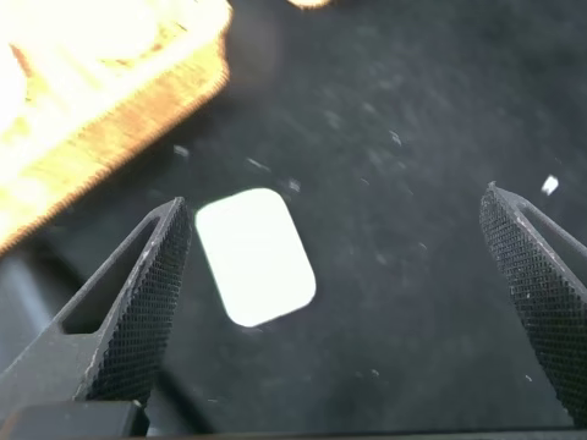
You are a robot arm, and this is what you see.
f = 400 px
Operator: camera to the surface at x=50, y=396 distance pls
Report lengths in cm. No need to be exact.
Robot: Approximately 6 centimeters.
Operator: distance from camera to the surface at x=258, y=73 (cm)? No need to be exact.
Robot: The camera is 34 centimeters from the surface at x=258, y=73.
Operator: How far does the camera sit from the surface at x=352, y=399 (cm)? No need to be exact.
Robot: Somewhere near 27 centimeters.
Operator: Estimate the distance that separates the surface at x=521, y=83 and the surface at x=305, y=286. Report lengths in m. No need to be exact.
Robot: They're about 0.30 meters apart.
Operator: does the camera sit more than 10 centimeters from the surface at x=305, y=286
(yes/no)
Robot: Yes.
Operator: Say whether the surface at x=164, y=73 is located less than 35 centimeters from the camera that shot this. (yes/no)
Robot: Yes.
